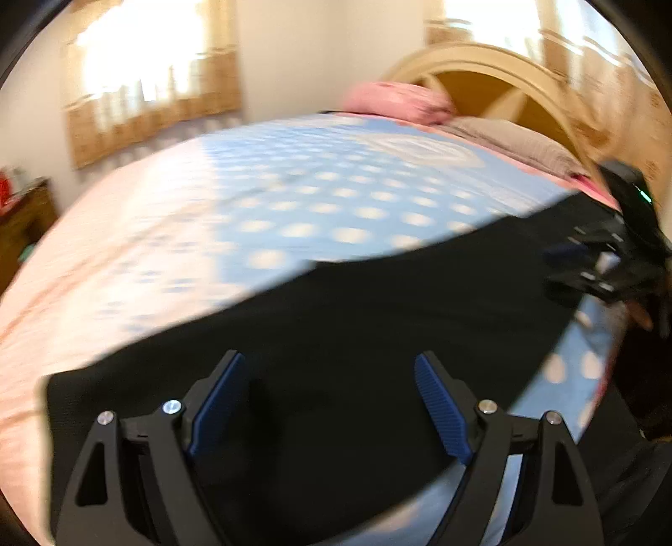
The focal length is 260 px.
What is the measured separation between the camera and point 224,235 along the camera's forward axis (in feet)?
0.907

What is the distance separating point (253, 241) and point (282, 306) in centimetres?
11.7

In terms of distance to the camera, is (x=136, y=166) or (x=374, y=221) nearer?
(x=374, y=221)

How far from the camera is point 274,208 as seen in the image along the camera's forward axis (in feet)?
1.056

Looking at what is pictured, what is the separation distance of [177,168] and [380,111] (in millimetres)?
993

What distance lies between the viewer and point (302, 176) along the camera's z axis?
408 mm

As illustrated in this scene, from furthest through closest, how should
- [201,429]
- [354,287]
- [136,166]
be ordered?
[136,166]
[354,287]
[201,429]

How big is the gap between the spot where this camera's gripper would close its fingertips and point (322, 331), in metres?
0.032

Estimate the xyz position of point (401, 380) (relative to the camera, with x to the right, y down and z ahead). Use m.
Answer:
(0.042, 0.053, 0.135)

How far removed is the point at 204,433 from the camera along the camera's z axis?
64 mm

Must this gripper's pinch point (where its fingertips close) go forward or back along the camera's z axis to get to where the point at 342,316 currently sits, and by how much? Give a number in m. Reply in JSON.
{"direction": "forward", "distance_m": 0.041}

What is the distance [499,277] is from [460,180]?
291mm

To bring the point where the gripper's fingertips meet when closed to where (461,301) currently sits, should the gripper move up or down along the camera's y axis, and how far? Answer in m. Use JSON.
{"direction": "up", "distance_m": 0.023}

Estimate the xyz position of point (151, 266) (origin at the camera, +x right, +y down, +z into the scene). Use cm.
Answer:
(-20.0, -2.3, 24.1)

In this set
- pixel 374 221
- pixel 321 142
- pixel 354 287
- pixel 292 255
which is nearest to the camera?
pixel 354 287

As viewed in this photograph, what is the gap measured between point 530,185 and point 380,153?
0.359 metres

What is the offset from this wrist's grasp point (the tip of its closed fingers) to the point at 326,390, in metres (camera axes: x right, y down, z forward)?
(0.000, 0.021, 0.001)

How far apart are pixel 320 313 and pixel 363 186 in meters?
0.265

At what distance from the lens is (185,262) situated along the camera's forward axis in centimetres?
24.3

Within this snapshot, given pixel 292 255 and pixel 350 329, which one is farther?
pixel 292 255

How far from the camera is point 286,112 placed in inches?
75.15

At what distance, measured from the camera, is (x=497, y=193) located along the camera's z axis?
0.364m

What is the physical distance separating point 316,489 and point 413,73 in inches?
74.49

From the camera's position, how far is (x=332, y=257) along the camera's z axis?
238mm

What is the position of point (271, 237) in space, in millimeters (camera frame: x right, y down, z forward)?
(-60, -52, 267)

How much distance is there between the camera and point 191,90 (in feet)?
4.454

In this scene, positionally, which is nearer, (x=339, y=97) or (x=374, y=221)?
(x=374, y=221)
